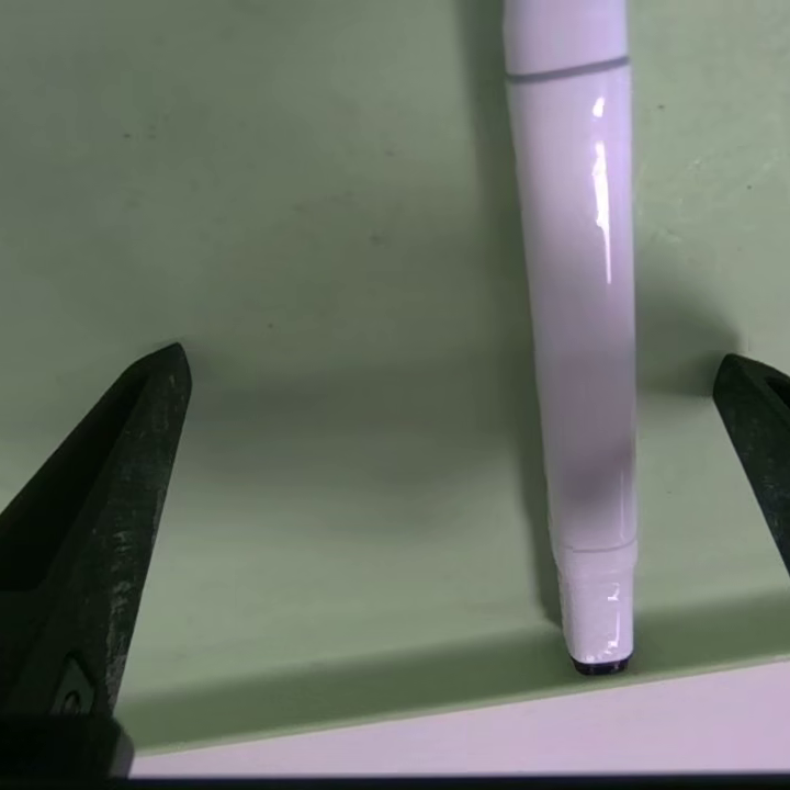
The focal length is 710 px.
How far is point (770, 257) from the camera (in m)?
0.115
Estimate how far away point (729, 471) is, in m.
0.136
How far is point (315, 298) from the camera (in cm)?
11.9
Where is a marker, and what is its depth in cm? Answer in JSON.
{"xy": [578, 329], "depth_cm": 10.4}
